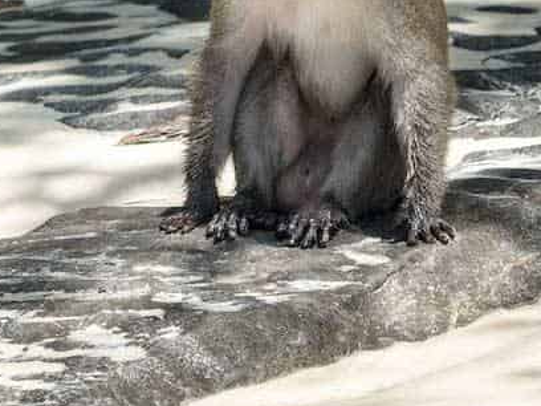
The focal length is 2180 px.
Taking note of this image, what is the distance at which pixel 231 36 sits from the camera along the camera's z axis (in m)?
6.05

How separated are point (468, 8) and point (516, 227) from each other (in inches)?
132

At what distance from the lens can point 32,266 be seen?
5.93 meters

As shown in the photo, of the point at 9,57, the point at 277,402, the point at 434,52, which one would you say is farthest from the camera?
the point at 9,57

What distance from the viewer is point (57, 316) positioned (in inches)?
214

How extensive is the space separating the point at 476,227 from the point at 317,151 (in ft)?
1.66

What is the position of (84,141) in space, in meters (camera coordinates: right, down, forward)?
(-0.67, -0.22, 7.81)

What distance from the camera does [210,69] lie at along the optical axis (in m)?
6.09

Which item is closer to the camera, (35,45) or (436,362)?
(436,362)

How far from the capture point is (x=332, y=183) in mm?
6162

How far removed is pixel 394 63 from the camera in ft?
19.5

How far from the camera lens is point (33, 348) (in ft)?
17.1

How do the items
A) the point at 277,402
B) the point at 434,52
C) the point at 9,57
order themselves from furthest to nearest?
the point at 9,57 → the point at 434,52 → the point at 277,402

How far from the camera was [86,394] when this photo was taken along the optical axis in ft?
16.1

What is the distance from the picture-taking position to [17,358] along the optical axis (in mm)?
5163

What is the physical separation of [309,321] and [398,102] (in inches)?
31.6

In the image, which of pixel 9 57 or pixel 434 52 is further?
pixel 9 57

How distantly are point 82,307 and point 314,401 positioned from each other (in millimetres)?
738

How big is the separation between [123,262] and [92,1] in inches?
198

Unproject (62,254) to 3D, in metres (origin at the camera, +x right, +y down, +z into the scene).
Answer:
(-0.57, 0.14, 6.02)

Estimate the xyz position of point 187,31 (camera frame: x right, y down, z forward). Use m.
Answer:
(-0.36, -0.75, 9.50)

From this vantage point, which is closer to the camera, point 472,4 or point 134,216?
point 134,216

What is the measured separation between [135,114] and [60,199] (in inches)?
34.8
